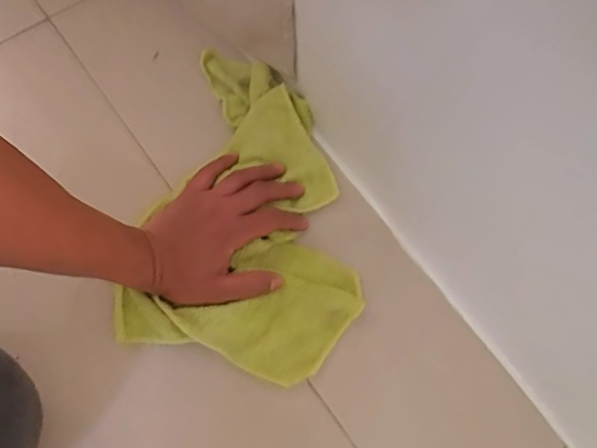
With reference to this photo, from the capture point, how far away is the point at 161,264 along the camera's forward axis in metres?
0.433

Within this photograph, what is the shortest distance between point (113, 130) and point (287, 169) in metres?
0.169

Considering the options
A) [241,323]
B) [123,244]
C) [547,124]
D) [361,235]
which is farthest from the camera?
[361,235]

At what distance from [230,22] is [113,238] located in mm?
207

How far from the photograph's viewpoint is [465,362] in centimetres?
47.8

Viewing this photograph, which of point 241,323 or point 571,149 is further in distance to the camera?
point 241,323

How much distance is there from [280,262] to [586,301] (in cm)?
23.6

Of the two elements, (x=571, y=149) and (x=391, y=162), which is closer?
(x=571, y=149)

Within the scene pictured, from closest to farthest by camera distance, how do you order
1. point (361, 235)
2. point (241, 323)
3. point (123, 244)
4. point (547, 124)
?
point (547, 124) < point (123, 244) < point (241, 323) < point (361, 235)

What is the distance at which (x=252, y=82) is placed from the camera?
19.94 inches

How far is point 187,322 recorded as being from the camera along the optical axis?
17.31 inches

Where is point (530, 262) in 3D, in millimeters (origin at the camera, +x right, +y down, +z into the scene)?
(178, 29, 426)

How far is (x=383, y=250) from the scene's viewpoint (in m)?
0.492

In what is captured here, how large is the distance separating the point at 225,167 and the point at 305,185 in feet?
0.237

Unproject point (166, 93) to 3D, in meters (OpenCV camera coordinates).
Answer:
(-0.125, -0.124, 0.527)

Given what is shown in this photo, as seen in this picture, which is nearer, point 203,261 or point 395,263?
point 203,261

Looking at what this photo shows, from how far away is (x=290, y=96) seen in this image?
49.8 centimetres

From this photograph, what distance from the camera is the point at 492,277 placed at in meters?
0.456

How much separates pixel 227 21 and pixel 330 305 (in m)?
0.254

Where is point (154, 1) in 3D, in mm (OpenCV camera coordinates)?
(-143, -220, 548)

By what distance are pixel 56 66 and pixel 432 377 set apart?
0.458m

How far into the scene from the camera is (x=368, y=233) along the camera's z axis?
49.8 cm

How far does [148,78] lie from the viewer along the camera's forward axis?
530 mm
